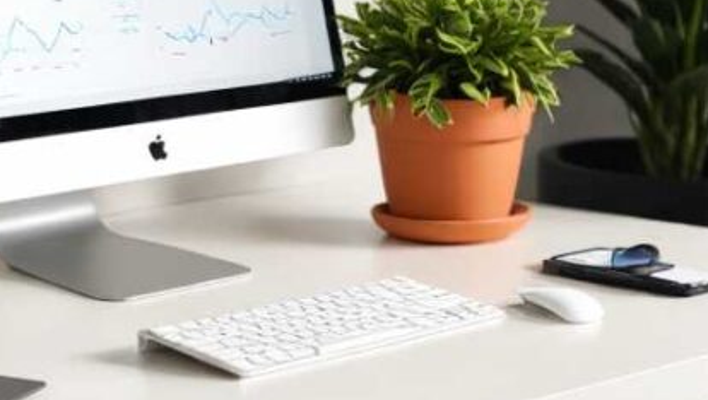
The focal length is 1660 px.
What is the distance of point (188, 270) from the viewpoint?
163 centimetres

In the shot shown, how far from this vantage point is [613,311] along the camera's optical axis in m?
1.50

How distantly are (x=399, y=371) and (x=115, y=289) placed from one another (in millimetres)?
363

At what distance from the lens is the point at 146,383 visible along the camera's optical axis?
126 cm

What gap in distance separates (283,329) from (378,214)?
0.49m

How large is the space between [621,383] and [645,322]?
0.59 ft

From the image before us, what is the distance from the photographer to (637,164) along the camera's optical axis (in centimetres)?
267

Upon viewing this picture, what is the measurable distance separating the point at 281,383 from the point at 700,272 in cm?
54

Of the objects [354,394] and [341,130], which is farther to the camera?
[341,130]

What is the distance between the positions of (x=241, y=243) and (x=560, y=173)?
0.76 meters

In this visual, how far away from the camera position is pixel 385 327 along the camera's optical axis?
137cm

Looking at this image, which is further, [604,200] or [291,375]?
[604,200]

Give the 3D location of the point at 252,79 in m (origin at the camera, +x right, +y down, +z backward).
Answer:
(-0.11, -0.13, -1.79)

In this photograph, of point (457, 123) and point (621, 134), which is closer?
point (457, 123)

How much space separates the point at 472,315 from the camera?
56.8 inches

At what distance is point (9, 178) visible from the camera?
1558mm

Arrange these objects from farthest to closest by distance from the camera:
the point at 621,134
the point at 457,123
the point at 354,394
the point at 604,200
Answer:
the point at 621,134 → the point at 604,200 → the point at 457,123 → the point at 354,394

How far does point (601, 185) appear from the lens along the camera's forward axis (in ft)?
7.76

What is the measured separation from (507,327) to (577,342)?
0.07 metres

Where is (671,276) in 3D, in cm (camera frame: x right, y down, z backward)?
(30, 7, -158)

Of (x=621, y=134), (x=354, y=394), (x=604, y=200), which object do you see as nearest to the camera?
(x=354, y=394)

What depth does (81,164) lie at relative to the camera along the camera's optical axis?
63.8 inches

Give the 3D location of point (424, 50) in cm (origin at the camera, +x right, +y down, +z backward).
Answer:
(8, -16, -178)
